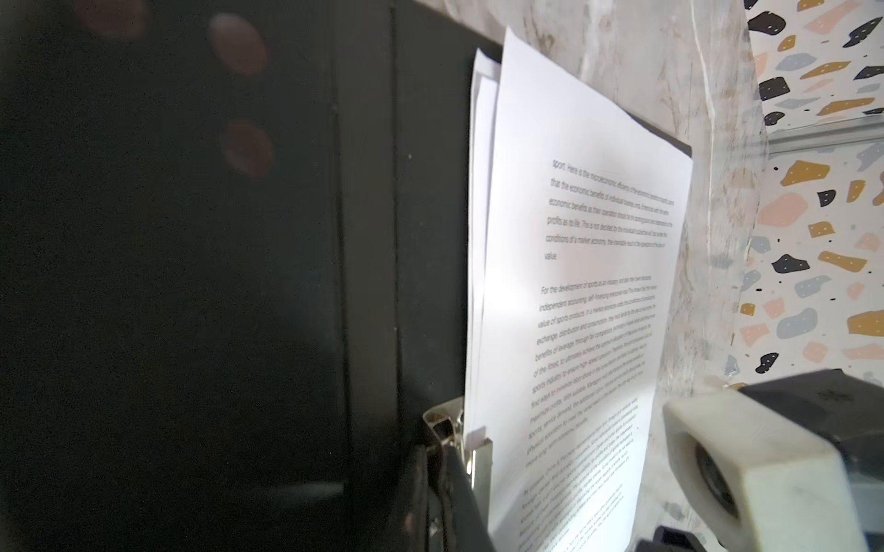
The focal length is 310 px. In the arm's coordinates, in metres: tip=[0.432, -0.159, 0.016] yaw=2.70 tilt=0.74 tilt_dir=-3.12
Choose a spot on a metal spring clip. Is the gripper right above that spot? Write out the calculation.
Metal spring clip: at (481, 458)
Spot straight below the gripper: (426, 463)
Error right in the image ~ 0.024 m
Error up in the image ~ -0.008 m
Image right, in the arm's axes = (cos(yaw), sin(yaw)) = (cos(2.70), sin(2.70)) = (-0.904, 0.427)
Image up, in the arm's axes = (-sin(yaw), cos(yaw)) = (-0.427, -0.904)
Move = error right * image right + error up * image up = 0.024 * (-0.904, 0.427) + (-0.008) * (-0.427, -0.904) = (-0.018, 0.017) m
New position = tip + move = (0.432, -0.159) + (-0.018, 0.017) = (0.414, -0.142) m
Distance to move = sqrt((-0.018)**2 + 0.017**2) = 0.025 m
Lined up (within 0.02 m)? 0.025 >= 0.02, so no
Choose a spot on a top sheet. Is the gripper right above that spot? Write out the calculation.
Top sheet: at (573, 286)
Spot straight below the gripper: (426, 463)
Error right in the image ~ 0.083 m
Error up in the image ~ 0.045 m
Image right, in the arm's axes = (cos(yaw), sin(yaw)) = (cos(2.70), sin(2.70)) = (-0.904, 0.427)
Image up, in the arm's axes = (-sin(yaw), cos(yaw)) = (-0.427, -0.904)
Move = error right * image right + error up * image up = 0.083 * (-0.904, 0.427) + 0.045 * (-0.427, -0.904) = (-0.094, -0.005) m
New position = tip + move = (0.432, -0.159) + (-0.094, -0.005) = (0.338, -0.164) m
Distance to move = sqrt((-0.094)**2 + (-0.005)**2) = 0.094 m
Lined up (within 0.02 m)? 0.094 >= 0.02, so no
